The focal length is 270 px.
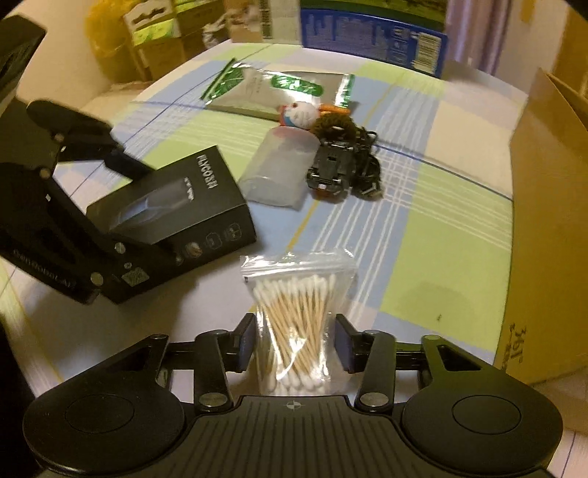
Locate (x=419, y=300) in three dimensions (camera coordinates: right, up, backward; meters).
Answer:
(0.086, -0.031, -0.170)

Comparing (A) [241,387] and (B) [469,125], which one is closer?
(A) [241,387]

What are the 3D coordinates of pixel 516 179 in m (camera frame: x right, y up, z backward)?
(0.241, 0.081, -0.216)

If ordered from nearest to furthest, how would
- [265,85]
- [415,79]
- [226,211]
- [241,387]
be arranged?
[241,387], [226,211], [265,85], [415,79]

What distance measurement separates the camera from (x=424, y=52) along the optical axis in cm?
33.0

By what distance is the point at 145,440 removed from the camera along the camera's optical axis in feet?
0.130

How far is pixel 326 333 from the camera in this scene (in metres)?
0.132

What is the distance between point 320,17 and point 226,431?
0.566m

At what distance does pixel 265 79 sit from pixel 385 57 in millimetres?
264

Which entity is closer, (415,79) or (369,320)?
(369,320)

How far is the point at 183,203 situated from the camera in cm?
17.0

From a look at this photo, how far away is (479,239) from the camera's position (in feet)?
0.634

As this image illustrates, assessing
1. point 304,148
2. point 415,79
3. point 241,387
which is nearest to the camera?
point 241,387

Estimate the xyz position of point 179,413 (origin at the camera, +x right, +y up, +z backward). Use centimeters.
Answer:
(-2.5, -3.5, -5.0)

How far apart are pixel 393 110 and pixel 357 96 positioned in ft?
0.177

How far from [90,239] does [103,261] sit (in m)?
0.014

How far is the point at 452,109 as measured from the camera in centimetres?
30.2

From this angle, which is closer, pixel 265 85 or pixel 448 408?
pixel 448 408

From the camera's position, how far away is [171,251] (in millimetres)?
167

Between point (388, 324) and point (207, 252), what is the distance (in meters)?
0.130

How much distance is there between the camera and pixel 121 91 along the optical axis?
108.1 cm

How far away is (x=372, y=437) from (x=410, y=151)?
272 millimetres

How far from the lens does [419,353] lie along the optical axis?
8.1 cm
